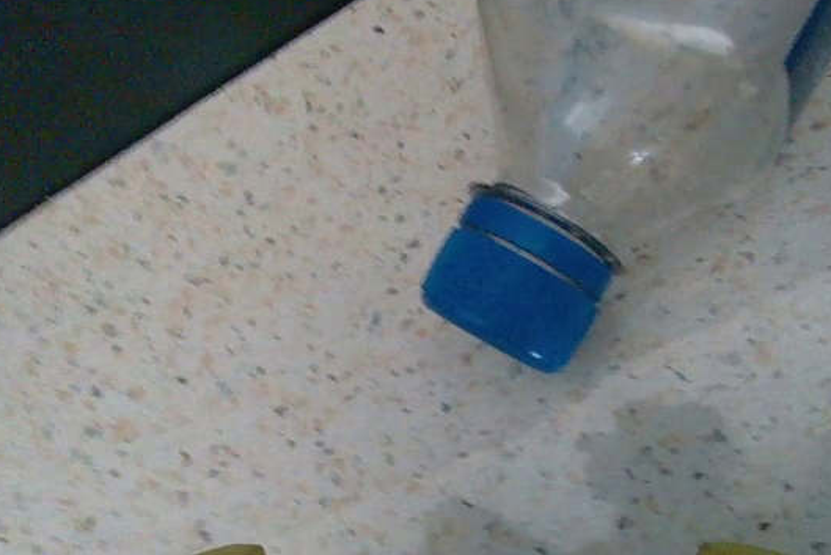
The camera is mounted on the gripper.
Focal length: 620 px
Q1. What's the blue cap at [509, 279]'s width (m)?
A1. Something like 0.028 metres.

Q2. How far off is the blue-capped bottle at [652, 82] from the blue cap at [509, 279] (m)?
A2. Around 0.037 metres, point to point.

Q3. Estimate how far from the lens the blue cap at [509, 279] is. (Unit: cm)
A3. The depth is 9.8 centimetres.

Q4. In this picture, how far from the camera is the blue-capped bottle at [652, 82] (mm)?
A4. 93 millimetres from the camera.

